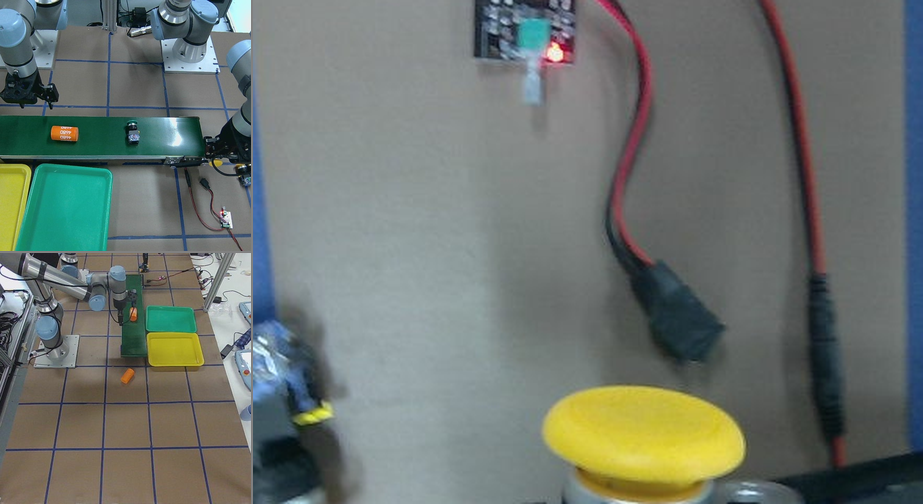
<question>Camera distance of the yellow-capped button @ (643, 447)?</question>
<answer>Looks like 133 millimeters.</answer>
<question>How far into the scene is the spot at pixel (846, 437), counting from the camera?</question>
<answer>Approximately 274 millimeters.</answer>
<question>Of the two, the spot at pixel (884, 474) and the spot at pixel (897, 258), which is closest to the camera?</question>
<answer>The spot at pixel (884, 474), I think.</answer>
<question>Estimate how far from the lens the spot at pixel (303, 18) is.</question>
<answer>Its depth is about 253 millimeters.</answer>
